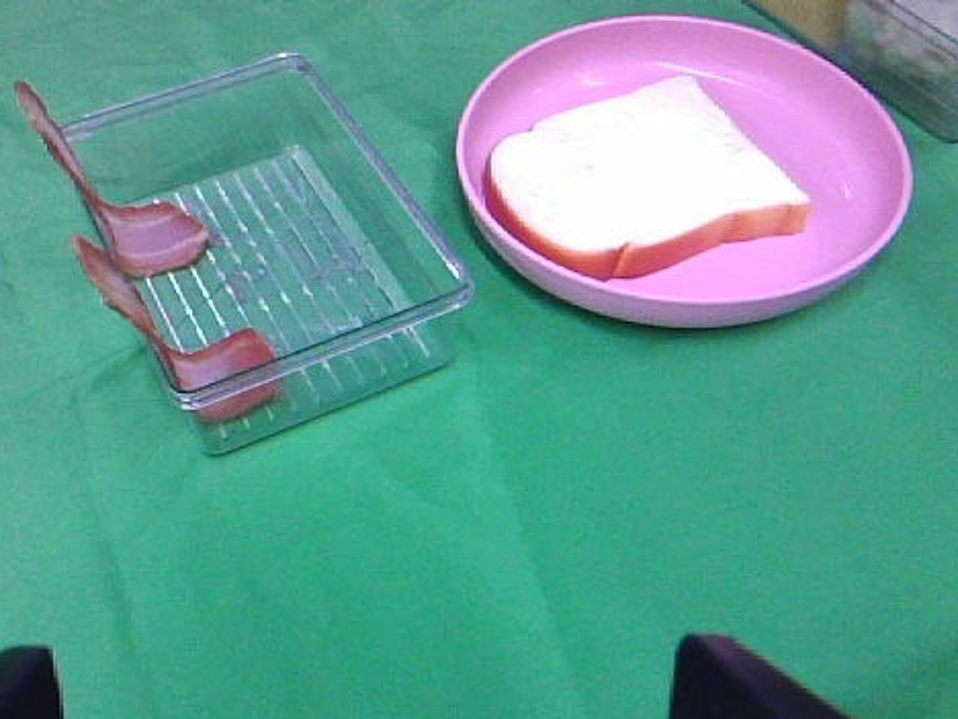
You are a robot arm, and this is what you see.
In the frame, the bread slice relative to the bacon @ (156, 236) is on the right.
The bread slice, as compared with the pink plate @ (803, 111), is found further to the left in the image.
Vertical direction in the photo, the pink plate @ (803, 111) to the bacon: down.
